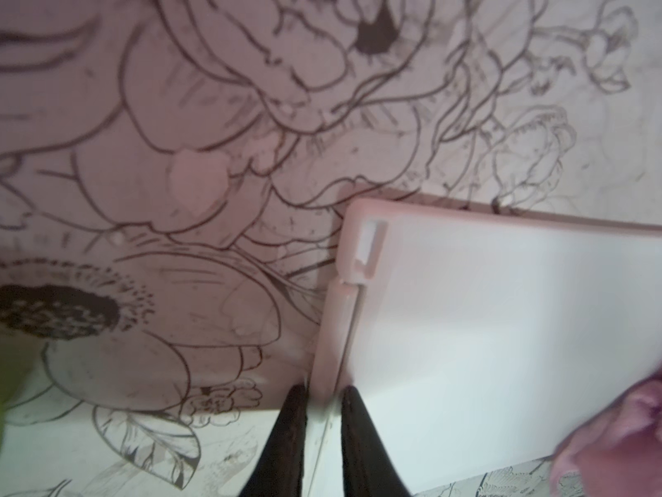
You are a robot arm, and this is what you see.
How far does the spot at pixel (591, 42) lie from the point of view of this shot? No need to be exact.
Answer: 62 millimetres
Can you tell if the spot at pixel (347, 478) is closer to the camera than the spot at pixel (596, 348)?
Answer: yep
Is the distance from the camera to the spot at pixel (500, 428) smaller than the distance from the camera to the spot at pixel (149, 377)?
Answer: nope
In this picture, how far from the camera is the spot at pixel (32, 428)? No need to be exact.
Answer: 71 millimetres
